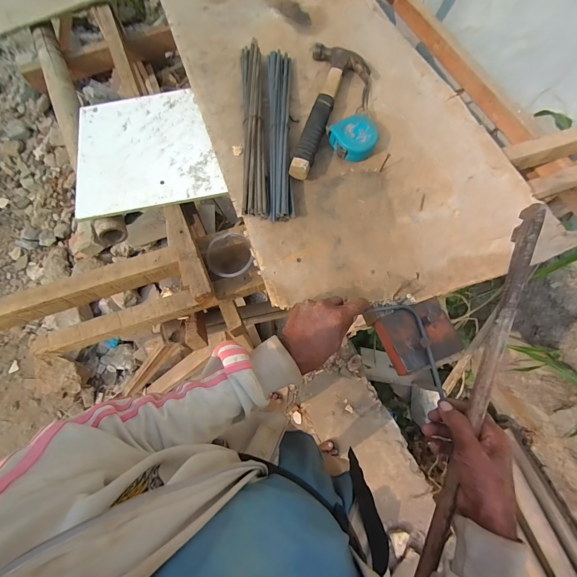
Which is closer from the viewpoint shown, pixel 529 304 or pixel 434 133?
pixel 434 133

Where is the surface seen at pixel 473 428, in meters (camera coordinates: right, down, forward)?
(0.227, 0.171, 0.365)

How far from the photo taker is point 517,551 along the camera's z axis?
290 mm

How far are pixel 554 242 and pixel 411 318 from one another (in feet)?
0.852

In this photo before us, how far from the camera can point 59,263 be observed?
4.983 ft

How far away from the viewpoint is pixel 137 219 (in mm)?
1562

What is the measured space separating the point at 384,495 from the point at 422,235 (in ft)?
3.810

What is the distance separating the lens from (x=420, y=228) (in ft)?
1.671

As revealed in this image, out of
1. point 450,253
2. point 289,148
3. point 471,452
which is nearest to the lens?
point 471,452

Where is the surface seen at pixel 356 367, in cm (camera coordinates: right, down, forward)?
(31.9, 36.9, 138.4)

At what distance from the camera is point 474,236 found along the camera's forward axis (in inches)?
19.63

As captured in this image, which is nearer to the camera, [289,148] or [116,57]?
[289,148]

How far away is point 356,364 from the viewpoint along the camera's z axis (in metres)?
1.386

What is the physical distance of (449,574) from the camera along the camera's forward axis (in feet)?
1.039

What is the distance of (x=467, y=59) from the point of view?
83.8 cm

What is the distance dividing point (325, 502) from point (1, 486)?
33.8 cm

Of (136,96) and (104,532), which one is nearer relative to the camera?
(104,532)

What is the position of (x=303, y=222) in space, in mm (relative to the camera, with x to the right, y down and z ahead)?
(27, -116, 524)

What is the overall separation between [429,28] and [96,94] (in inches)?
79.39

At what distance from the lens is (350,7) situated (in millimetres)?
715

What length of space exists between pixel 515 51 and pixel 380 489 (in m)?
1.636

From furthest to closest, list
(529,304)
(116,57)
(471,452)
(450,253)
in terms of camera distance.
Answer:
1. (529,304)
2. (116,57)
3. (450,253)
4. (471,452)

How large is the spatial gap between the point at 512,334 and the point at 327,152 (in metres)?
1.280
